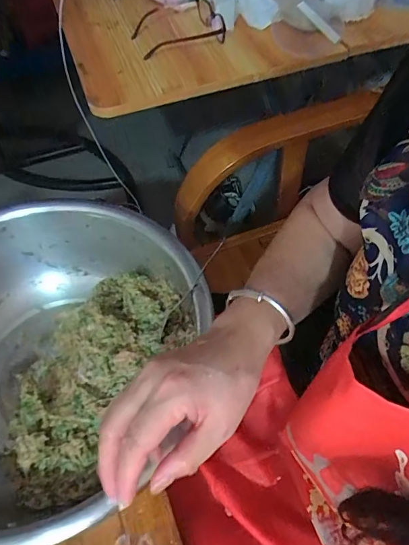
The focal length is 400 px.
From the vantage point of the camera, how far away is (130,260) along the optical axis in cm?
56.7

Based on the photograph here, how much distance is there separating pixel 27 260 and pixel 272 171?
2.355 feet

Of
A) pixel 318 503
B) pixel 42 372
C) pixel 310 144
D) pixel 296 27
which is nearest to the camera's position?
pixel 318 503

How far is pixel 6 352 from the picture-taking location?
0.561 meters

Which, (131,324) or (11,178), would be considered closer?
(131,324)

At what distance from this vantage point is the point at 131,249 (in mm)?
557

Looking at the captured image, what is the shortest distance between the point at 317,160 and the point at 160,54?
1.188ft

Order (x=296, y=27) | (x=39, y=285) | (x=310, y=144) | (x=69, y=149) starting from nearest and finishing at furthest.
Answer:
(x=39, y=285), (x=296, y=27), (x=310, y=144), (x=69, y=149)

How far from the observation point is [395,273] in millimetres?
259

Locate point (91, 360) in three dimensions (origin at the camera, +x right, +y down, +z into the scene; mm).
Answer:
(-132, 103, 472)

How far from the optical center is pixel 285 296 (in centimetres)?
35.0

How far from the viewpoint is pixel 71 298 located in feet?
1.983

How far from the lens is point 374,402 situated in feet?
0.756

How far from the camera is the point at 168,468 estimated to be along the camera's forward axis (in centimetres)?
26.4

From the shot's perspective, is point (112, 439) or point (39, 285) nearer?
point (112, 439)

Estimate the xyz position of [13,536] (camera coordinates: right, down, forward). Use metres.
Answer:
(-0.152, 0.211, 0.322)

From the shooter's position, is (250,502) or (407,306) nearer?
(407,306)

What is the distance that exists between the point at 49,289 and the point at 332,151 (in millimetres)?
593

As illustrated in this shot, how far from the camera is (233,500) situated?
0.471 m

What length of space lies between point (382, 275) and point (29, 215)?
44.9 centimetres

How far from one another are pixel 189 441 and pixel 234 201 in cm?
102.7

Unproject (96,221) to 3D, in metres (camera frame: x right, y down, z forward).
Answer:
(-0.147, -0.070, 0.549)

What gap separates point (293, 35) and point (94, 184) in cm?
108.5
